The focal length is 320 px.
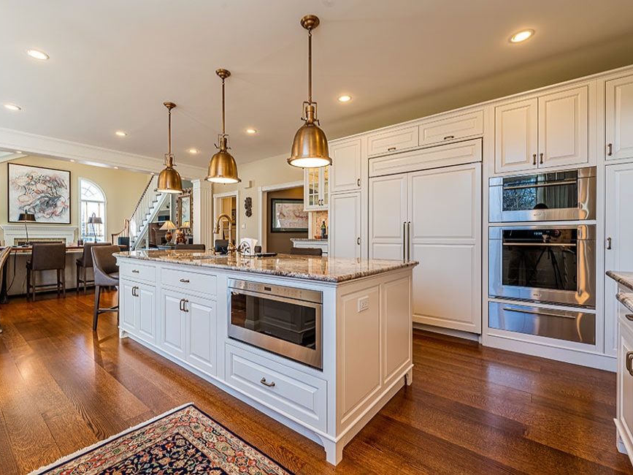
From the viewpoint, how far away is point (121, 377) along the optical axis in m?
2.35

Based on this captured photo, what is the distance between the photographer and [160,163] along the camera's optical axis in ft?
20.9

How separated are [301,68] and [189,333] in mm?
2584

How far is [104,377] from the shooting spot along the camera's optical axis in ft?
7.68

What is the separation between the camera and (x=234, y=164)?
293 centimetres

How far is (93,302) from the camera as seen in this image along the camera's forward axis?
193 inches

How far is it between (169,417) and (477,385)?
2114 mm

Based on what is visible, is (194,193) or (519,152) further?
(194,193)

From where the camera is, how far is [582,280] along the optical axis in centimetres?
281

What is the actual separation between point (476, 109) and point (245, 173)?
491 cm

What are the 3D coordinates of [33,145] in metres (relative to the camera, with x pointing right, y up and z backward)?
(-4.49, 1.46, -4.74)

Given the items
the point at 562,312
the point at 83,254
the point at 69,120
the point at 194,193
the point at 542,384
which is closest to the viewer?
the point at 542,384

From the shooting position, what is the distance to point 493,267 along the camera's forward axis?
3179mm

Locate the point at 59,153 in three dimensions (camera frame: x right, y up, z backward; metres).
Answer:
(-4.30, 1.40, -5.02)

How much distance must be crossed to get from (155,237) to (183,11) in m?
8.38

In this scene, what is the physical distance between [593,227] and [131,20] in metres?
3.99

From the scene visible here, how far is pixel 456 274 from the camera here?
11.1 feet

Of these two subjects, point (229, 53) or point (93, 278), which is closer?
point (229, 53)

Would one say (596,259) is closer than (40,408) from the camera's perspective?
No

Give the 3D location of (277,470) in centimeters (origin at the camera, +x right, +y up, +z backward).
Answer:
(-18, -107, -145)

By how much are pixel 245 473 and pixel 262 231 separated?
5.45 meters

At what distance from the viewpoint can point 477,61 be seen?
9.79 ft

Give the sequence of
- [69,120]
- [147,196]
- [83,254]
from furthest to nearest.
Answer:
[147,196]
[83,254]
[69,120]
